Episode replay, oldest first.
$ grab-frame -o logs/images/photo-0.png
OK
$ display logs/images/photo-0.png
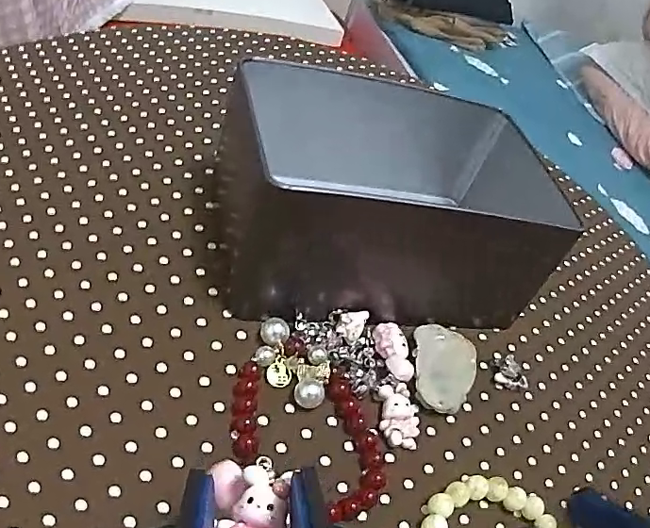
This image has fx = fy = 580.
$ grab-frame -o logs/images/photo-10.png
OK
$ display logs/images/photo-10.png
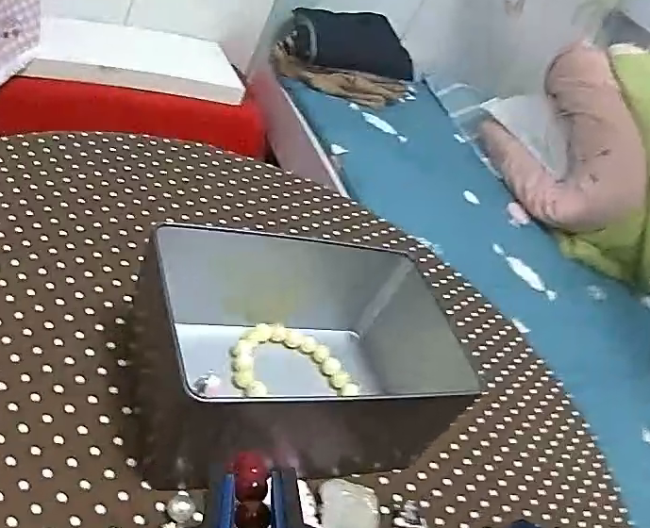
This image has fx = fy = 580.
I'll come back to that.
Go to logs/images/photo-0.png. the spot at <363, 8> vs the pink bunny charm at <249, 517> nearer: pink bunny charm at <249, 517>
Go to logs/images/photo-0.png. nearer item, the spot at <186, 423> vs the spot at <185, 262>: spot at <186, 423>
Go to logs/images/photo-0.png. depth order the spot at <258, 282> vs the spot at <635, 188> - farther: spot at <635, 188>
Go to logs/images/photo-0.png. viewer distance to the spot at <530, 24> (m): 1.709
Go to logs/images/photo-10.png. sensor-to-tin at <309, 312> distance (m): 0.327
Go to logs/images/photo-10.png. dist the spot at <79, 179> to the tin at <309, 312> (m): 0.176
